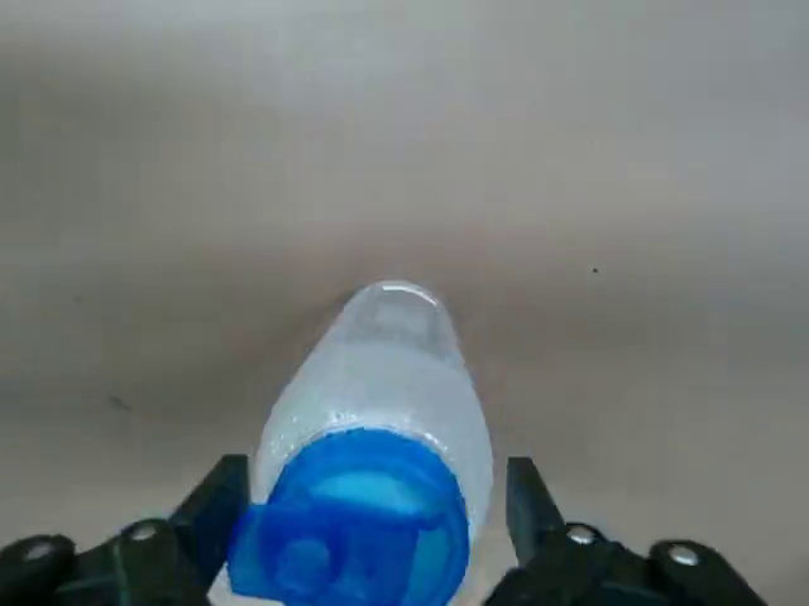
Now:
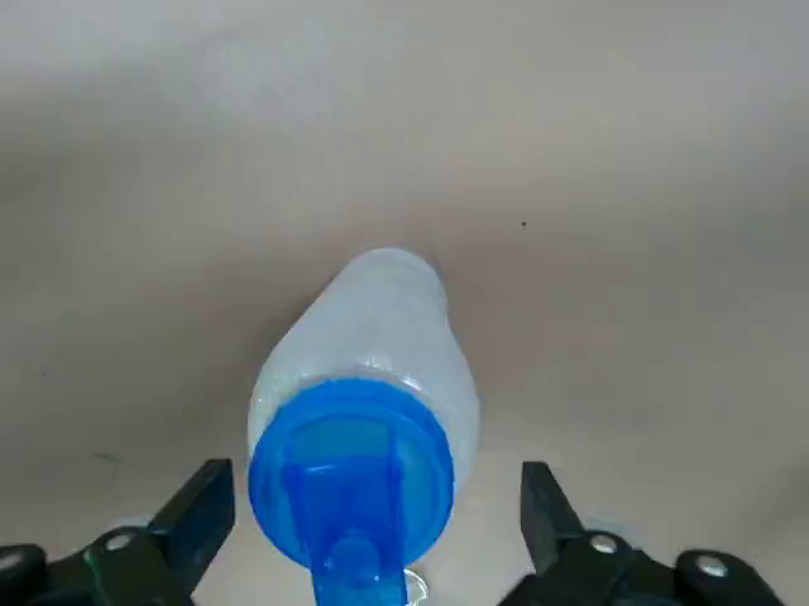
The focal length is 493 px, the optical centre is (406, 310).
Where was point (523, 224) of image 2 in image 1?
[595, 270]
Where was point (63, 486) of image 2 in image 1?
[69, 423]
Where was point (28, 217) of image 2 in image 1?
[105, 148]
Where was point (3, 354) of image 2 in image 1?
[43, 277]
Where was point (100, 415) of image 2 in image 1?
[124, 361]
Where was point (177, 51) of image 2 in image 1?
[298, 19]
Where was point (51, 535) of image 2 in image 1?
[43, 468]
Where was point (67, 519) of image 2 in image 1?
[64, 456]
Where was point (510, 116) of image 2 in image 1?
[610, 162]
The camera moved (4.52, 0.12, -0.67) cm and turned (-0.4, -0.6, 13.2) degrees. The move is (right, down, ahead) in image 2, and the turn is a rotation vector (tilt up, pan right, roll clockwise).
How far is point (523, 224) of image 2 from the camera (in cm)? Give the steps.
Match in image 1: (595, 270)
Lens distortion: small
With the camera's turn undone = (595, 270) rotated by (0.4, 0.6, -13.2) degrees = (586, 223)
Disparity in x = 586 - 523 = 63 px
Pixels from centre = 586 - 406 = 180 px
Depth = (focal length * move right - pixels from centre * move ahead) / disparity = (493 * 4.52 - 180 * (-0.67)) / 63 = (2228.36 - (-120.6)) / 63 = 2348.96 / 63 = 37.3 cm
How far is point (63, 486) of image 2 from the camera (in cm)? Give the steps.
Match in image 1: (69, 423)
Lens distortion: small
With the camera's turn undone = (69, 423) rotated by (0.4, 0.6, -13.2) degrees = (111, 491)
Disparity in x = 111 - 63 = 48 px
Pixels from centre = 111 - 406 = -295 px
Depth = (focal length * move right - pixels from centre * move ahead) / disparity = (493 * 4.52 - (-295) * (-0.67)) / 48 = (2228.36 - 197.65) / 48 = 2030.71 / 48 = 42.3 cm
